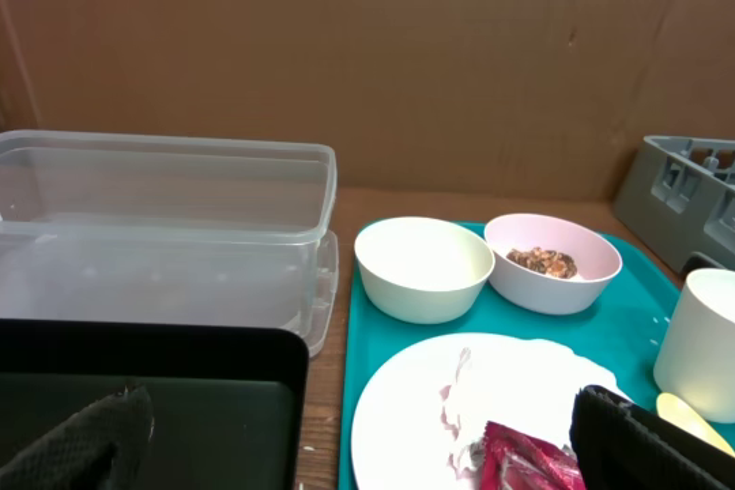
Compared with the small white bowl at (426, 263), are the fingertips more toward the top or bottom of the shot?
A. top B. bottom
B
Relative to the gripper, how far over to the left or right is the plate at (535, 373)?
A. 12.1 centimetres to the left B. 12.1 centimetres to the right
B
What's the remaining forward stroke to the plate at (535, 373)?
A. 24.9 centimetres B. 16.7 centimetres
B
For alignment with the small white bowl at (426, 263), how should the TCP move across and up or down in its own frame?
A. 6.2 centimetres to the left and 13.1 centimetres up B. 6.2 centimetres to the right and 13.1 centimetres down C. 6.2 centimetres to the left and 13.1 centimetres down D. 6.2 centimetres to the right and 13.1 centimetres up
B
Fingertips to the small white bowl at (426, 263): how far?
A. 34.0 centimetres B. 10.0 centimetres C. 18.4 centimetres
A
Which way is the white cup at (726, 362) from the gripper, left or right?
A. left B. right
B
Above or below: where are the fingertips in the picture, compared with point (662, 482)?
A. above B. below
A
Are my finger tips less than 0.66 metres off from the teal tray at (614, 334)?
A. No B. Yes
B
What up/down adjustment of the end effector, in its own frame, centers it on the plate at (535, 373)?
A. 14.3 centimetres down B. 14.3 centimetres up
A
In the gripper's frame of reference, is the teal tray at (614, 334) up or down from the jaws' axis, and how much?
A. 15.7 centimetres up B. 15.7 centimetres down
B
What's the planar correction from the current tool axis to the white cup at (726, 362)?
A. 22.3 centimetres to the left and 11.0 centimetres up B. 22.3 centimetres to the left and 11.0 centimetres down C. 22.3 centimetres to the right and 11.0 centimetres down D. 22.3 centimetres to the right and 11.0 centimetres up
C
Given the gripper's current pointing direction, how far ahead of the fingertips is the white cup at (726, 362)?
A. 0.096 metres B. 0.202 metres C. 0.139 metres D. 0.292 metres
C
